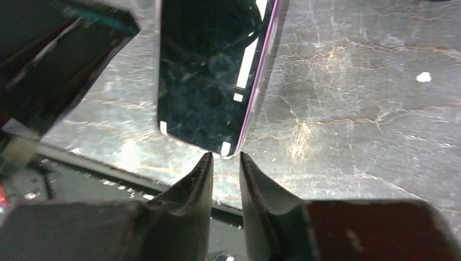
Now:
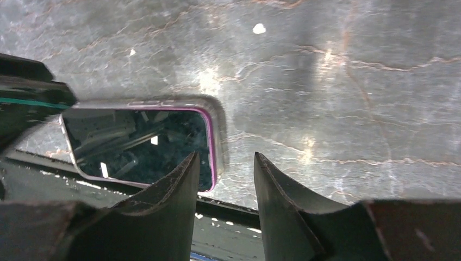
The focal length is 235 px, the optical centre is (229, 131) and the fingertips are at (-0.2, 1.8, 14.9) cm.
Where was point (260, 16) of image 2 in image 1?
[431, 64]
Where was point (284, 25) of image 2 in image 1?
[456, 77]
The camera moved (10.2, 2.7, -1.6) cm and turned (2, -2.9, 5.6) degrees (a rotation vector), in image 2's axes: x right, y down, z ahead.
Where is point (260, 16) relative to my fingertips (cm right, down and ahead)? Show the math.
Same point in image 1: (431, 64)
Lens distortion: small
Corrected for the turn = (431, 64) rotated by (-2, 2.9, -5.6) degrees = (443, 49)
Parallax in x = 443 - 260 = 183 px
Pixels from centre = 443 - 229 = 214 px
Depth = (focal length * move right - pixels from centre * move ahead) / parallax = (235 * 10.2 - 214 * (-1.6)) / 183 = (2397 - (-342.4)) / 183 = 2739.4 / 183 = 15.0 cm
Right of the camera = (x - centre x) * depth / focal length = (260 - 229) * 15.0 / 235 = 2.0 cm
Down from the camera = (y - centre y) * depth / focal length = (16 - 131) * 15.0 / 235 = -7.3 cm
Offset = (right, down, depth) - fingertips = (2.0, -7.3, 15.0) - (-0.2, 1.8, 14.9) = (2.2, -9.1, 0.1) cm
Between the fingers? no
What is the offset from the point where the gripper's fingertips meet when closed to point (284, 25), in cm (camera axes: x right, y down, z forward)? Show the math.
Same point in image 1: (456, 77)
Lens distortion: small
Corrected for the turn = (456, 77) rotated by (-2, 2.9, -5.6) degrees = (471, 60)
Parallax in x = 471 - 284 = 187 px
Pixels from centre = 471 - 229 = 242 px
Depth = (focal length * move right - pixels from centre * move ahead) / parallax = (235 * 10.2 - 242 * (-1.6)) / 187 = (2397 - (-387.2)) / 187 = 2784.2 / 187 = 14.9 cm
Right of the camera = (x - centre x) * depth / focal length = (284 - 229) * 14.9 / 235 = 3.5 cm
Down from the camera = (y - centre y) * depth / focal length = (25 - 131) * 14.9 / 235 = -6.7 cm
Offset = (right, down, depth) - fingertips = (3.5, -6.7, 14.9) - (-0.2, 1.8, 14.9) = (3.7, -8.5, 0.0) cm
Between the fingers? no
